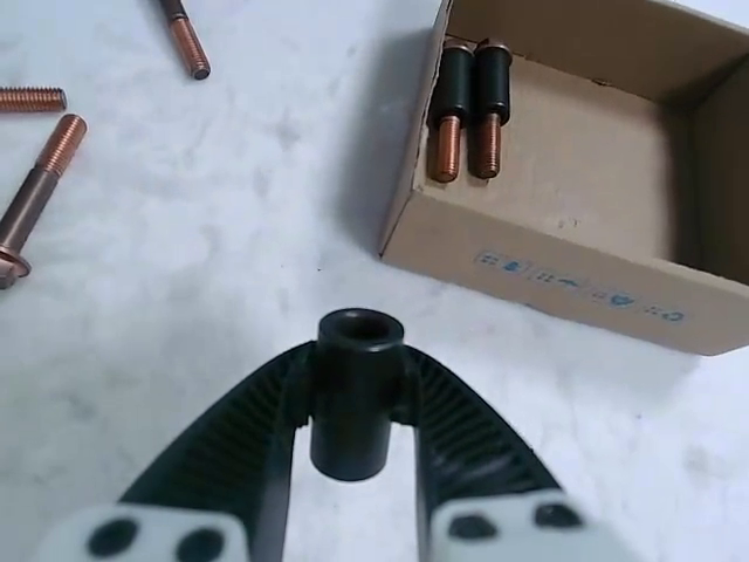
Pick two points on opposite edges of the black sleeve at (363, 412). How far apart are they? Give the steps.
Real size ≈ 4.3 cm
Opposite edges: (362, 480), (367, 310)
Size in the image = sqrt((367 - 362)^2 + (480 - 310)^2) = 170 px
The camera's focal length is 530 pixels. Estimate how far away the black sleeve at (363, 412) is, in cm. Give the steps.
Depth = focal length * real size / size in the image = 530 * 4.3 / 170 = 13.4 cm
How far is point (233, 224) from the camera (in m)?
0.21
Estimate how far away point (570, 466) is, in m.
0.20
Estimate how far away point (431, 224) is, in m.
0.18
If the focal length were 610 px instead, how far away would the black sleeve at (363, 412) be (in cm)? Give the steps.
Depth = focal length * real size / size in the image = 610 * 4.3 / 170 = 15.4 cm
